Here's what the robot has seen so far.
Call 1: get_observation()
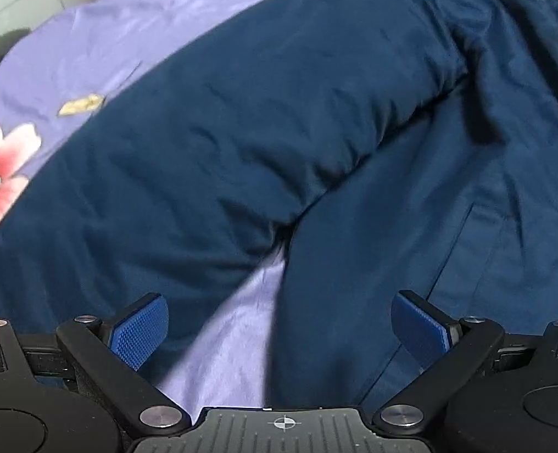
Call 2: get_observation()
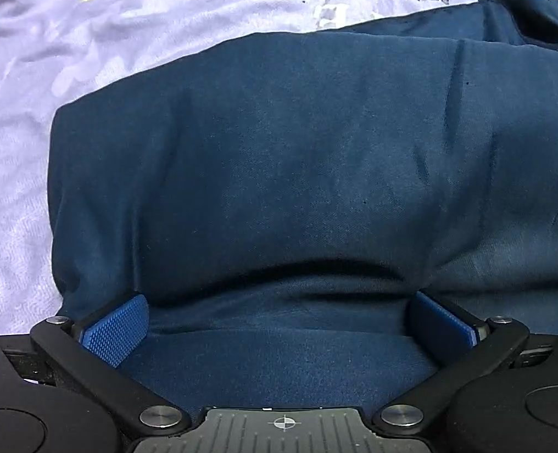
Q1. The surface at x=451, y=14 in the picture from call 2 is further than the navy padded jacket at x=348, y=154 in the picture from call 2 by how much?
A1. 6.3cm

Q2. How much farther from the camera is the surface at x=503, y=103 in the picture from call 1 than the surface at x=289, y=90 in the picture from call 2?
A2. 15.3cm

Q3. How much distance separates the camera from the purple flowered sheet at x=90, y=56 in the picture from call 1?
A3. 39.0cm

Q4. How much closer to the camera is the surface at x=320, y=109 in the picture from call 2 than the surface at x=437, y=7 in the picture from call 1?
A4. 19.2cm

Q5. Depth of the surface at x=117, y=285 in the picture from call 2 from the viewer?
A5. 12.5cm

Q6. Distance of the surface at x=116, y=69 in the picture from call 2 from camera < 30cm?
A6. Yes

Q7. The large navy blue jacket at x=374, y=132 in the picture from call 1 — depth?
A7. 27.0cm

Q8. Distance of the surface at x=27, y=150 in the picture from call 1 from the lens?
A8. 32.2cm

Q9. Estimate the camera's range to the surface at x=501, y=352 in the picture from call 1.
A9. 8.6cm

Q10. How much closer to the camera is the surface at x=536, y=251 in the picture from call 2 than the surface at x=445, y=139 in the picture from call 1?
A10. 15.6cm

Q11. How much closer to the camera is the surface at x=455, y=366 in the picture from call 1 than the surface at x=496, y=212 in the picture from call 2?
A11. 4.4cm

